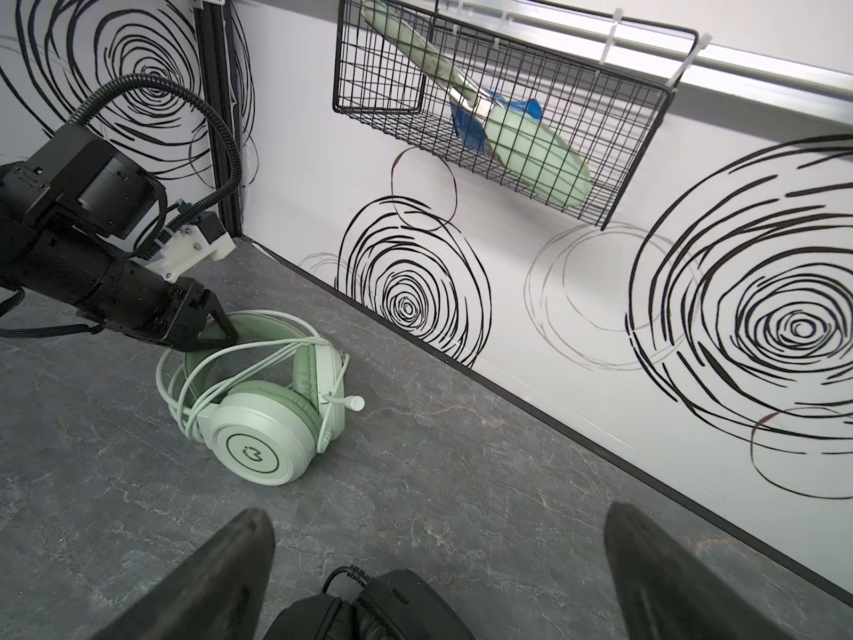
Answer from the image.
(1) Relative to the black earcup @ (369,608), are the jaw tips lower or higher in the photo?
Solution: Higher.
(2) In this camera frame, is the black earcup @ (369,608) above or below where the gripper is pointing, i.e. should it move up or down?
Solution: Down.
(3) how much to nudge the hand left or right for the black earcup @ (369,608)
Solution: Left 43 mm.
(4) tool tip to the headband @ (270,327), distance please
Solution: 370 mm.
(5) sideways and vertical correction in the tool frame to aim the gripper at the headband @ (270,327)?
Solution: Left 187 mm and down 106 mm.
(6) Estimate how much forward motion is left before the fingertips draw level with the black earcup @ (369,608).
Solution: 70 mm.
